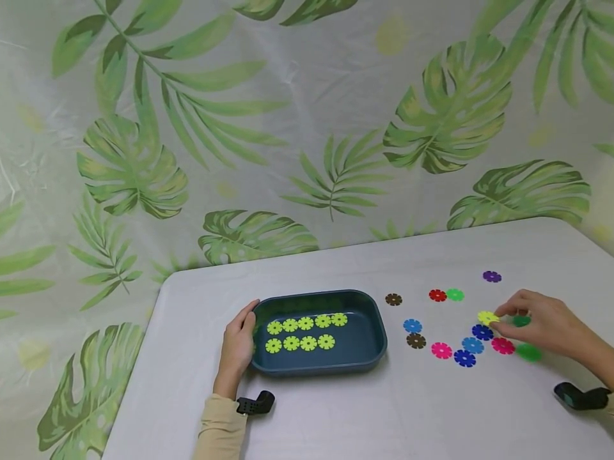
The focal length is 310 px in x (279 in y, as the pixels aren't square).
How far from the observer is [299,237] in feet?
2.554

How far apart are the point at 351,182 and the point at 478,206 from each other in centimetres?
32.4

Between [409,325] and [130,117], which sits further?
[409,325]

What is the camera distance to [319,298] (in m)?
0.670

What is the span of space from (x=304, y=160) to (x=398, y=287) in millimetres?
364

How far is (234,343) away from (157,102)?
0.489 metres

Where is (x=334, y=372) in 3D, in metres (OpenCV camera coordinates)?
(0.048, 0.278, 0.549)

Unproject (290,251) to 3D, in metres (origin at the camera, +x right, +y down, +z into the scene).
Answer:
(-0.046, 0.063, 0.818)

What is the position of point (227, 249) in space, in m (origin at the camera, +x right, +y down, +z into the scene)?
(-0.207, 0.055, 0.787)

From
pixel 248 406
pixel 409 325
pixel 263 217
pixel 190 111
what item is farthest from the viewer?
pixel 263 217

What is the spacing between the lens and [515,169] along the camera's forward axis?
689mm

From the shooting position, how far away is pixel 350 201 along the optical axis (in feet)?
2.304

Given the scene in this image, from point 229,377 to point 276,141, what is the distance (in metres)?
0.458

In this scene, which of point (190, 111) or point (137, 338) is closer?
point (190, 111)

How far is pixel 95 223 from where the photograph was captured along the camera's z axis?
21.60 inches

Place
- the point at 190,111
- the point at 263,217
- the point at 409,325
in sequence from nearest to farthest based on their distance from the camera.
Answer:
1. the point at 190,111
2. the point at 409,325
3. the point at 263,217

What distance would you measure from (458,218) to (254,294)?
0.528 meters

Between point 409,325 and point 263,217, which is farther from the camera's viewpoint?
point 263,217

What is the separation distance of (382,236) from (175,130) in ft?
1.777

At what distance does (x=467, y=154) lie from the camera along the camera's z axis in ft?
2.144

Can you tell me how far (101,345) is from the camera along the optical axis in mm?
500

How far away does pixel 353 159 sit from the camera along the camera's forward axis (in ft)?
2.023

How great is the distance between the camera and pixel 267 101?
522mm
